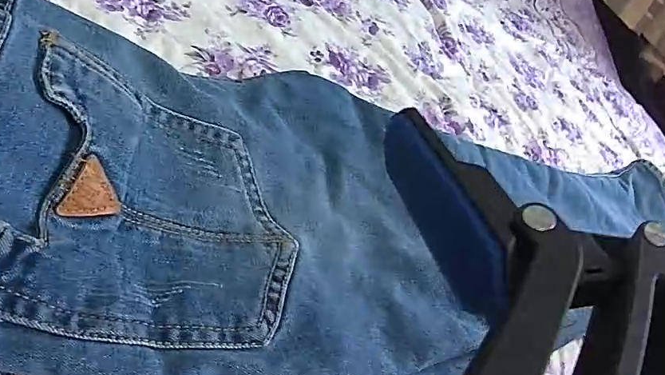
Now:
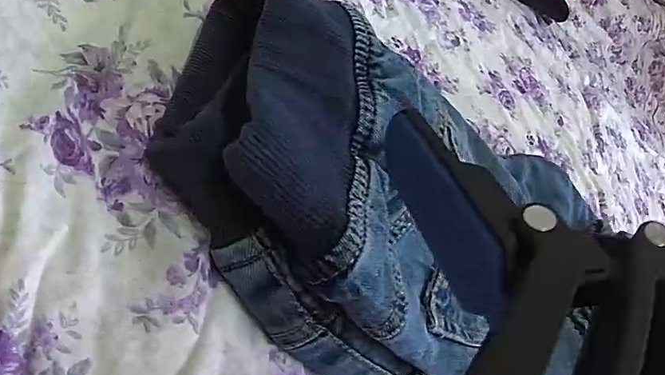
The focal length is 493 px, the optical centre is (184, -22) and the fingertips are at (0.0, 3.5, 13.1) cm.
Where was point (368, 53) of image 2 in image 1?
out of view
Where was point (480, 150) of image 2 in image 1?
[160, 74]
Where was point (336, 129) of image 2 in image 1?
out of view
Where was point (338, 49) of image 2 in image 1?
out of view
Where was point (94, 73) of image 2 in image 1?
out of view
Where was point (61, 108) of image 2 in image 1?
out of view
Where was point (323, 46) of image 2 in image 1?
out of view
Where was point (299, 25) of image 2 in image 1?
out of view
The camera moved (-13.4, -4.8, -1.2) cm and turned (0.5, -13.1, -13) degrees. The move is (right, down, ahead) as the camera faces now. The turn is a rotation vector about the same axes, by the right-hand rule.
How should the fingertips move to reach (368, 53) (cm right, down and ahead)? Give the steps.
Same point in image 1: out of view, so can't triangulate
Depth by eye ≈ 17.5 cm
Right of the camera ≈ 6.9 cm
Down from the camera ≈ 2.8 cm
Offset = (right, down, depth) - fingertips = (6.9, 2.8, 17.5) - (0.0, 3.5, 13.1) = (6.9, -0.7, 4.4) cm
Between the fingers? no
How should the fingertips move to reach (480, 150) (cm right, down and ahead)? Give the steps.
Same point in image 1: (160, 74)
Lens distortion: too large to triangulate
Depth by eye ≈ 21.7 cm
Right of the camera ≈ 15.8 cm
Down from the camera ≈ 9.2 cm
Offset = (right, down, depth) - fingertips = (15.8, 9.2, 21.7) - (0.0, 3.5, 13.1) = (15.8, 5.7, 8.6) cm
Between the fingers? no
